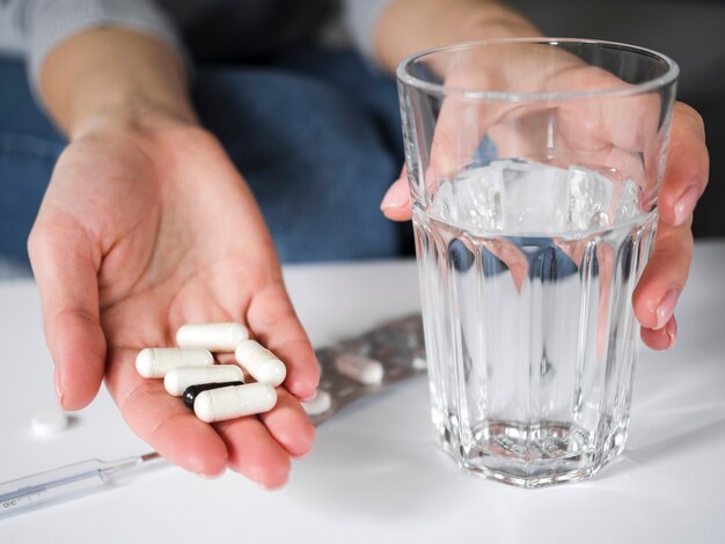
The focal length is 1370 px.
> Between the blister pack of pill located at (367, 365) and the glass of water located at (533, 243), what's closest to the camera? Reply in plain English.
Looking at the blister pack of pill located at (367, 365) and the glass of water located at (533, 243), what sits nearer the lens is the glass of water.
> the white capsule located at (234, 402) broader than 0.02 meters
No.
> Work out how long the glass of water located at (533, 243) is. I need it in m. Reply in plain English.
Judging from the image, the glass of water located at (533, 243) is about 0.121 meters long.
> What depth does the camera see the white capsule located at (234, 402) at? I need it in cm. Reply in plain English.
The white capsule located at (234, 402) is at a depth of 36.6 centimeters.
